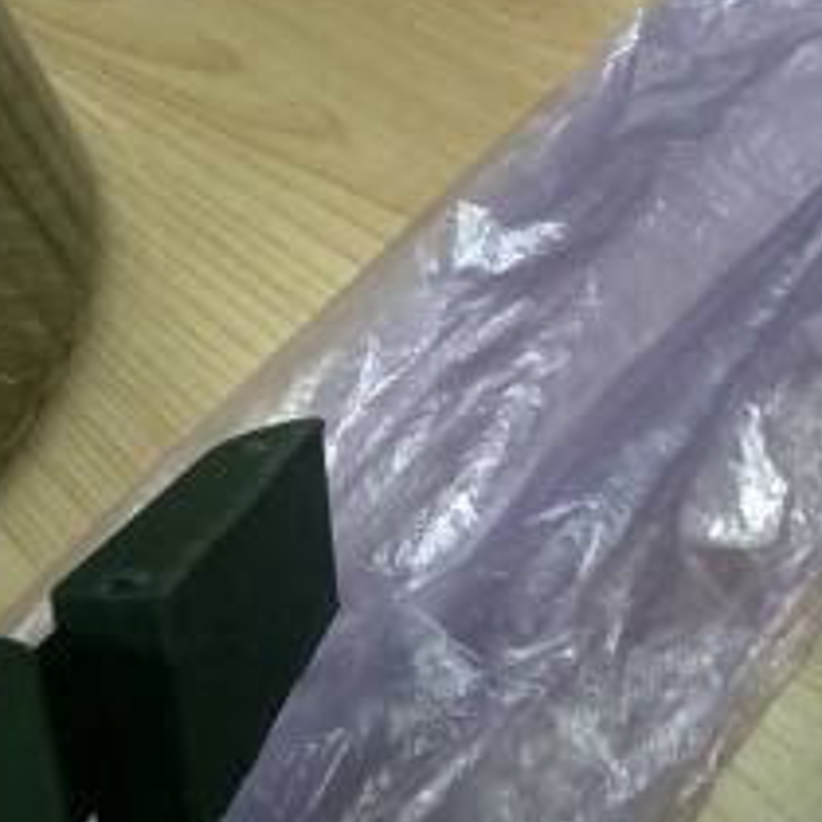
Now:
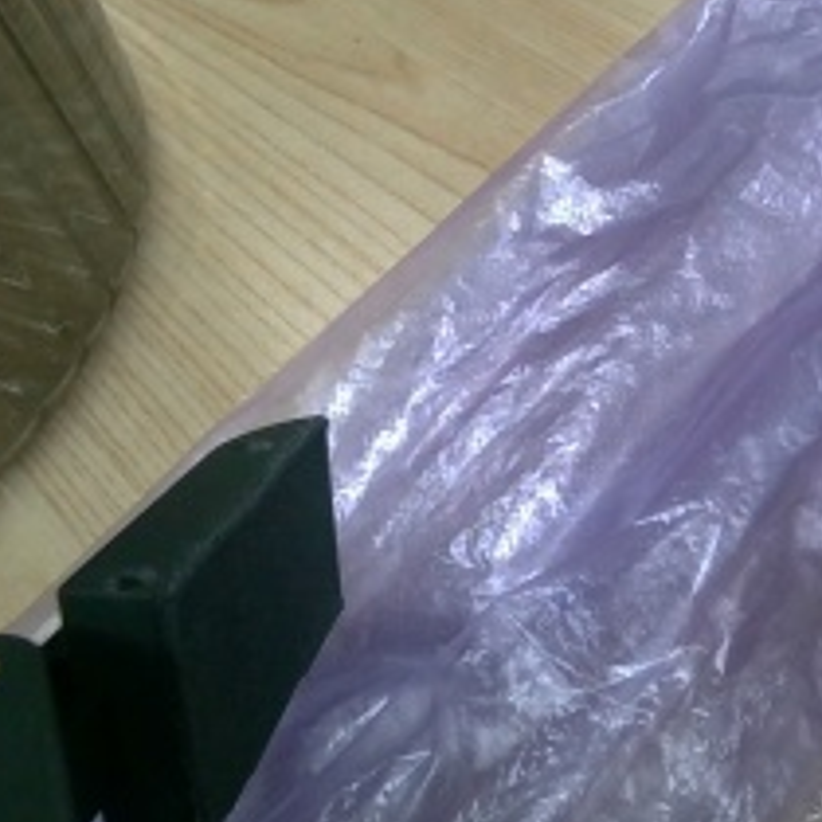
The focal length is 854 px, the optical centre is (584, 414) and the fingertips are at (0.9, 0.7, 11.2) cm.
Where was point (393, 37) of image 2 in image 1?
[325, 99]
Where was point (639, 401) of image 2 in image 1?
[545, 418]
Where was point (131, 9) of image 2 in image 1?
[82, 84]
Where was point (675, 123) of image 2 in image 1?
[579, 167]
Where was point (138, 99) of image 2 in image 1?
[89, 167]
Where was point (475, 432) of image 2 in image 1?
[398, 454]
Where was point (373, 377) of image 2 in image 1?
[305, 409]
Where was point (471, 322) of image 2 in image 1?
[395, 356]
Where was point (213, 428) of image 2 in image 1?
[158, 461]
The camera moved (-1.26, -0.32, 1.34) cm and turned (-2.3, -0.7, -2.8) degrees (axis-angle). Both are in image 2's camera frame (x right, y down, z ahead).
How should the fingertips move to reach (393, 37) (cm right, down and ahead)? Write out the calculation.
Match in image 1: (325, 99)
Lens distortion: small
Corrected for the turn = (325, 99) rotated by (2.3, 0.7, 2.8) degrees = (349, 48)
Shift in x = 349 - 393 = -44 px
Pixels from centre = 349 - 584 = -235 px
Depth = (focal length * move right - pixels from centre * move ahead) / shift = (854 * (-1.26) - (-235) * 1.34) / (-44) = (-1076.04 - (-314.9)) / (-44) = -761.14 / (-44) = 17.3 cm
Right of the camera = (x - centre x) * depth / focal length = (393 - 584) * 17.3 / 854 = -3.9 cm
Down from the camera = (y - centre y) * depth / focal length = (37 - 414) * 17.3 / 854 = -7.6 cm
From the fingertips = (right, down, depth) - fingertips = (-3.9, -7.6, 17.3) - (0.9, 0.7, 11.2) = (-4.8, -8.3, 6.1) cm
Between the fingers? no
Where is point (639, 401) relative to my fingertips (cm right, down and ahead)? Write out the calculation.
Match in image 1: (545, 418)
Lens distortion: small
Corrected for the turn = (545, 418) rotated by (2.3, 0.7, 2.8) degrees = (556, 382)
Shift in x = 556 - 639 = -83 px
Pixels from centre = 556 - 584 = -28 px
Depth = (focal length * move right - pixels from centre * move ahead) / shift = (854 * (-1.26) - (-28) * 1.34) / (-83) = (-1076.04 - (-37.52)) / (-83) = -1038.52 / (-83) = 12.5 cm
Right of the camera = (x - centre x) * depth / focal length = (639 - 584) * 12.5 / 854 = 0.8 cm
Down from the camera = (y - centre y) * depth / focal length = (401 - 414) * 12.5 / 854 = -0.2 cm
From the fingertips = (right, down, depth) - fingertips = (0.8, -0.2, 12.5) - (0.9, 0.7, 11.2) = (-0.1, -0.9, 1.3) cm
Between the fingers? maybe
